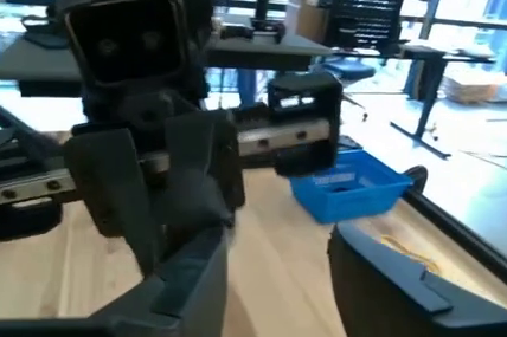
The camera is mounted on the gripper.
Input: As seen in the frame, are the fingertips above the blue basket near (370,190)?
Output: No.
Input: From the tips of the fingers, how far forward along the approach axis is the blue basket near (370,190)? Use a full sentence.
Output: To be level with the blue basket, the gripper must still advance 38.5 centimeters.
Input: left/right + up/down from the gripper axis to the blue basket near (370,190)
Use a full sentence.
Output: Aligning the claw with the blue basket near (370,190) in the tool frame takes 15.6 centimeters right and 15.2 centimeters down.
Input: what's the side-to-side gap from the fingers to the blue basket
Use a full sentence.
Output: The lateral shift required before the jaws line up with the blue basket is 15.6 centimeters right.
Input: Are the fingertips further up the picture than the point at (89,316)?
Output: Yes.
